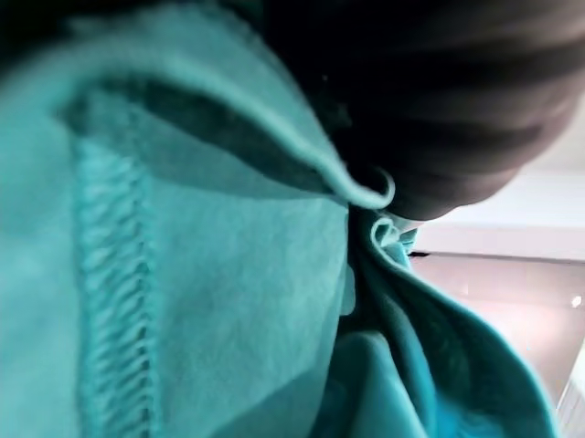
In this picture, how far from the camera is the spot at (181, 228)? about 73 millimeters
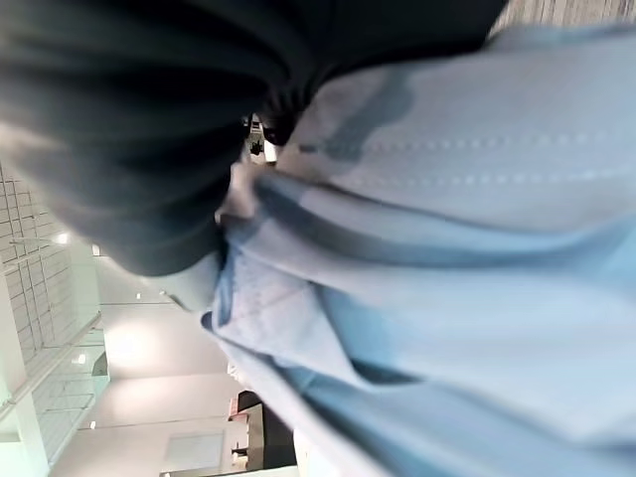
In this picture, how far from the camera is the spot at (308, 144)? about 89 millimeters
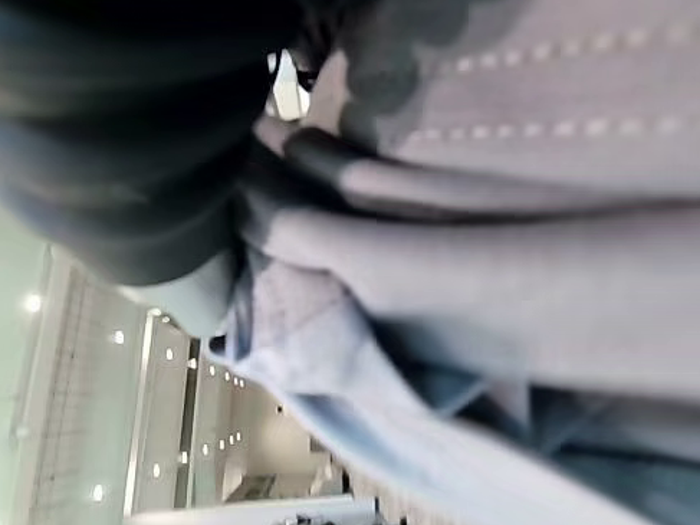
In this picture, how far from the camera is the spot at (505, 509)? about 100 millimeters
